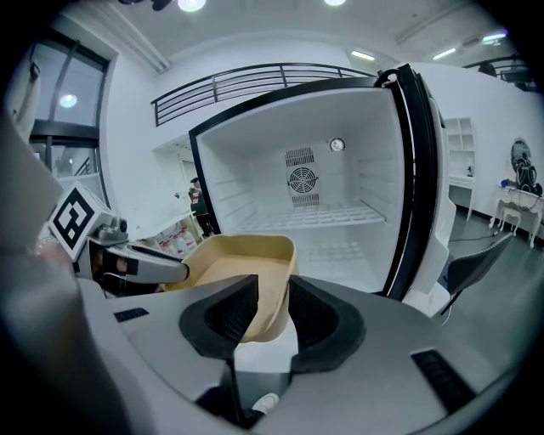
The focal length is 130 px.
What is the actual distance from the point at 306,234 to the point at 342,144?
322 mm

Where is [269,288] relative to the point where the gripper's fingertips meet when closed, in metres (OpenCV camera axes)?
(0.003, 0.034, 0.031)

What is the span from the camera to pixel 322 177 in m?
0.383

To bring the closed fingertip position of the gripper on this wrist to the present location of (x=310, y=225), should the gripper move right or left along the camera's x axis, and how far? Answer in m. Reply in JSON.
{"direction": "right", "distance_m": 0.088}

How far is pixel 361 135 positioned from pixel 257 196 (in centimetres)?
37.0

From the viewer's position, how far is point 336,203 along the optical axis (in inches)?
15.37

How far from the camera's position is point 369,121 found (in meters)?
0.204

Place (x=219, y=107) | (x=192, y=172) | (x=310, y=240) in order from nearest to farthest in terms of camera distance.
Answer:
(x=310, y=240)
(x=219, y=107)
(x=192, y=172)

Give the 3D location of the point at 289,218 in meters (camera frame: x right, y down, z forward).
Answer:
(0.043, 0.013, 0.336)

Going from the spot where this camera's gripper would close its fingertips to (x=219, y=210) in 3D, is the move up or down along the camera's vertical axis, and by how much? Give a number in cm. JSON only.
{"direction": "up", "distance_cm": 6.1}

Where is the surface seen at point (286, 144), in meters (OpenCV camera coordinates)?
(0.043, -0.219, 0.379)

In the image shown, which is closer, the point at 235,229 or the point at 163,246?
the point at 235,229

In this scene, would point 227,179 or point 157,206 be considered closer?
point 227,179

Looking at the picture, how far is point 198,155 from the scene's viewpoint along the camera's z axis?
243 mm

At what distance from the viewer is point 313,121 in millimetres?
252

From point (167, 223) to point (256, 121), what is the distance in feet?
8.458

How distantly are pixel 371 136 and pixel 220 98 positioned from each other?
3237mm

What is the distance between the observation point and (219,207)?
287 millimetres

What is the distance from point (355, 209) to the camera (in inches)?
11.98

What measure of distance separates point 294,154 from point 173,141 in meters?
3.306

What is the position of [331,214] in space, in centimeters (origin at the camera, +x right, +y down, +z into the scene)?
(14.7, 0.2, 30.7)

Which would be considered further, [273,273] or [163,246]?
[163,246]

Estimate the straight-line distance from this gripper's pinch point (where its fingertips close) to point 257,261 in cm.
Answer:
6.0

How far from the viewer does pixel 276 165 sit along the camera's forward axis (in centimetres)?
41.1

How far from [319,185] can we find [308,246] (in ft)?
0.745

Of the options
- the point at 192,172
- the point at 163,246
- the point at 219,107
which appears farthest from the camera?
the point at 192,172

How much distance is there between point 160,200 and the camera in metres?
2.366
